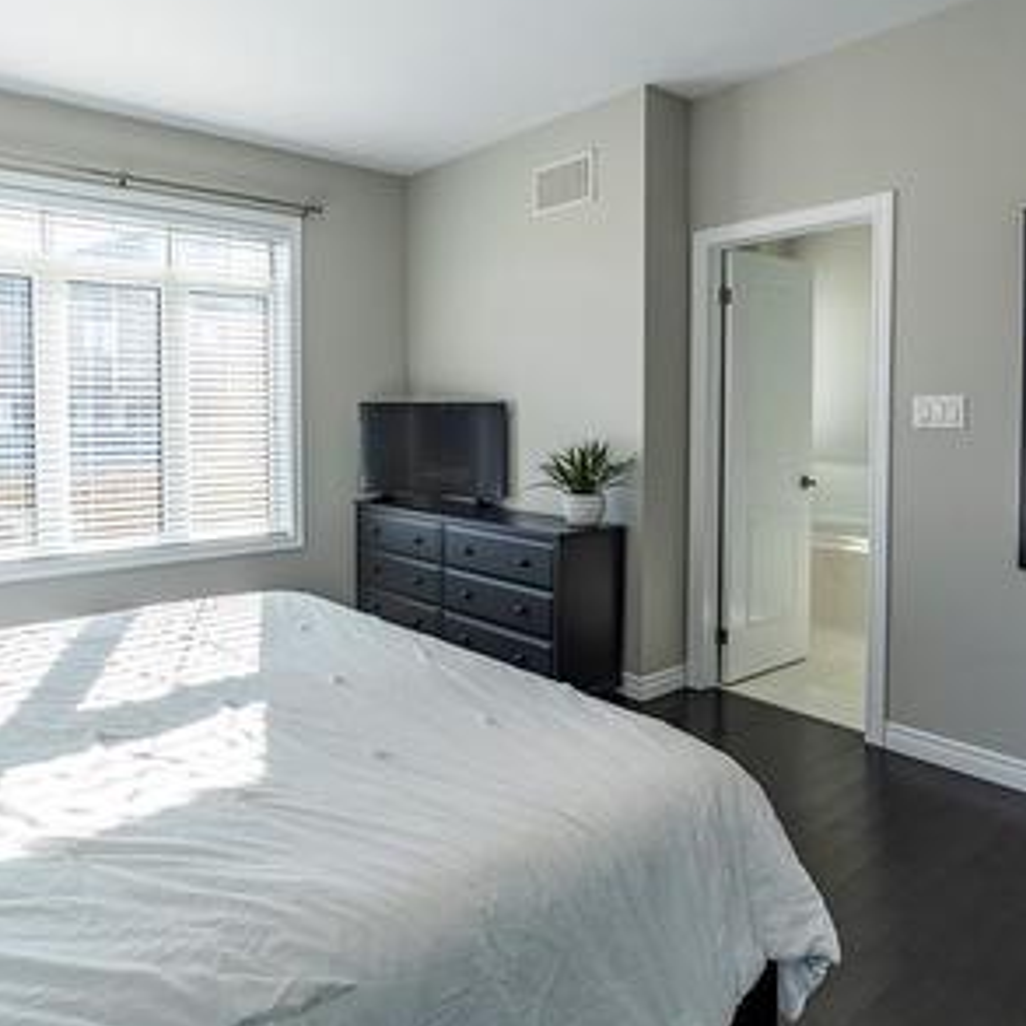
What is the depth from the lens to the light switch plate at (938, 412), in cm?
294.6
